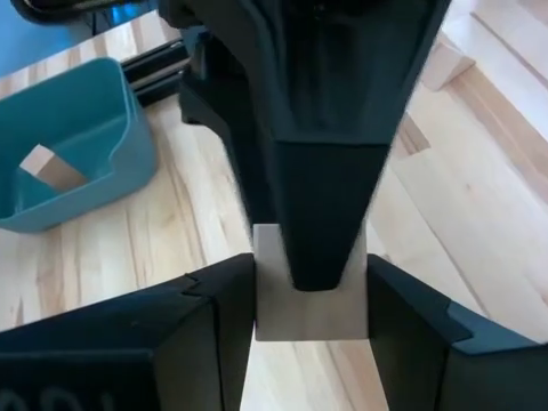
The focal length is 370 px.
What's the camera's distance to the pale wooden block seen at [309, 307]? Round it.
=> 10 cm
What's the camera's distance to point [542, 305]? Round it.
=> 28 cm
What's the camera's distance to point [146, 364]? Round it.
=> 4 cm
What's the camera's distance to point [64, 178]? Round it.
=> 39 cm
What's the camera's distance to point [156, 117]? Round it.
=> 46 cm
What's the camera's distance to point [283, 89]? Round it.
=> 7 cm
